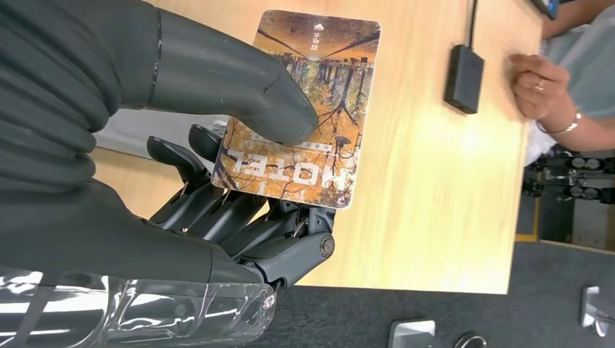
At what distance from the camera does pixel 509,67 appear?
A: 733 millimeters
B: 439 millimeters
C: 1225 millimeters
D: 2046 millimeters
B
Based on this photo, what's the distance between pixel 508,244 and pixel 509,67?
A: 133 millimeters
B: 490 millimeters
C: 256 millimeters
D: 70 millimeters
C
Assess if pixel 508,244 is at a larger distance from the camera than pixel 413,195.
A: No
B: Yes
B
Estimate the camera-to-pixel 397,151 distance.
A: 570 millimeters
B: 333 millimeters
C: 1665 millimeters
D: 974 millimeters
B
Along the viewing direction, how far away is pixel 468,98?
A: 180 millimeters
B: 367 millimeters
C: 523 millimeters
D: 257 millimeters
B
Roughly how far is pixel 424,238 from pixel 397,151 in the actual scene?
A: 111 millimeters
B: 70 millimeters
A
